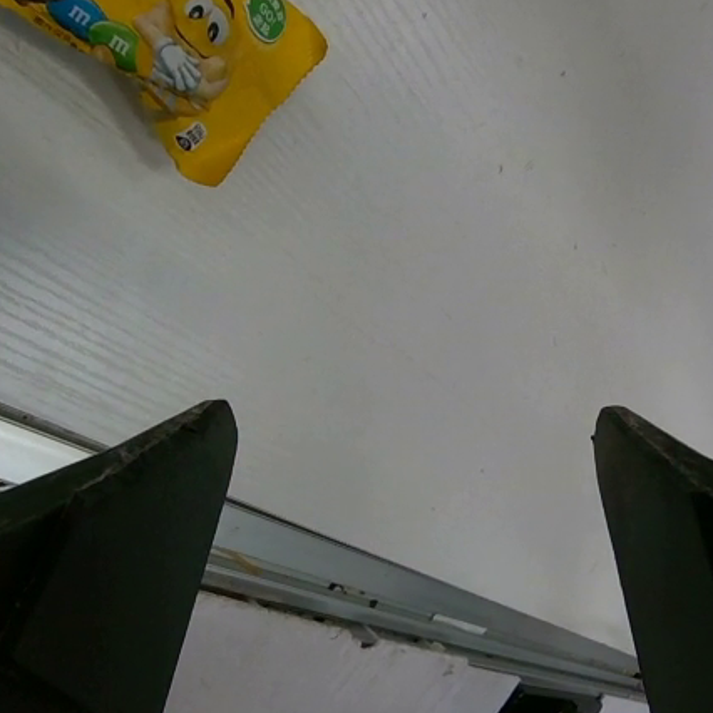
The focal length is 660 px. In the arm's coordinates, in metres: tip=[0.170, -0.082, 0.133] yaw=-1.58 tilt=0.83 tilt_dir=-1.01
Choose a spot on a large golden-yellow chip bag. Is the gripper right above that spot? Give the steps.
Large golden-yellow chip bag: at (163, 5)
Spot straight below the gripper: (189, 273)
Error right in the image ≈ -0.005 m
Error up in the image ≈ 0.084 m
Image right, in the arm's axes = (cos(yaw), sin(yaw)) = (cos(-1.58), sin(-1.58)) = (-0.009, -1.000)
Image up, in the arm's axes = (-sin(yaw), cos(yaw)) = (1.000, -0.009)
Move = error right × image right + error up × image up = -0.005 × (-0.009, -1.000) + 0.084 × (1.000, -0.009) = (0.084, 0.004) m
Target = tip + move = (0.170, -0.082) + (0.084, 0.004) = (0.254, -0.078) m
Length of the move = √(0.084² + 0.004²) = 0.084 m
Lined up (within 0.02 m)? 0.084 ≥ 0.02, so no
